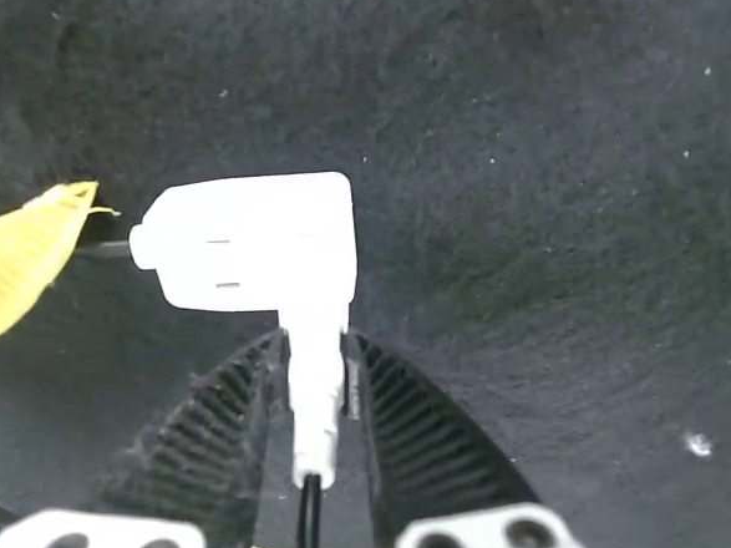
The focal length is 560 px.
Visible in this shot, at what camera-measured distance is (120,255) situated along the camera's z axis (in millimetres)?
154

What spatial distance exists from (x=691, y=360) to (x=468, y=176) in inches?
3.44

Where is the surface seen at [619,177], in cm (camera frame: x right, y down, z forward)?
(6.1, -2.3, 13.8)

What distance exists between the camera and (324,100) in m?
0.130

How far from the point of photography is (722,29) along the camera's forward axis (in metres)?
0.120

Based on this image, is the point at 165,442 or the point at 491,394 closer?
the point at 165,442

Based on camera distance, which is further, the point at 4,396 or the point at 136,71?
the point at 4,396

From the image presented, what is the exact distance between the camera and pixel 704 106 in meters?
0.129

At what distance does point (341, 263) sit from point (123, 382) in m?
0.094

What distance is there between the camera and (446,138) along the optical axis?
134 millimetres

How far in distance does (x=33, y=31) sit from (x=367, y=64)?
75mm

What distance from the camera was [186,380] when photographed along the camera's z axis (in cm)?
17.8

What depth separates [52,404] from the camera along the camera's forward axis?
0.187 m

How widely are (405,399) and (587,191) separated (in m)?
0.072

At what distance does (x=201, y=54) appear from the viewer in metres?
0.126

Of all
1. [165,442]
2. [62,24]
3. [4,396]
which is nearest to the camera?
[165,442]

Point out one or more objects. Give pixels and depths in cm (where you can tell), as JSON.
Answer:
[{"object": "white socket block", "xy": [254, 240], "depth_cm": 13.1}, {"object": "thin white stem", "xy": [316, 421], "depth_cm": 12.0}, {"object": "black cord", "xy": [309, 513]}]

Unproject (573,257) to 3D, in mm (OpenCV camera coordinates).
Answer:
(54, -4, 149)
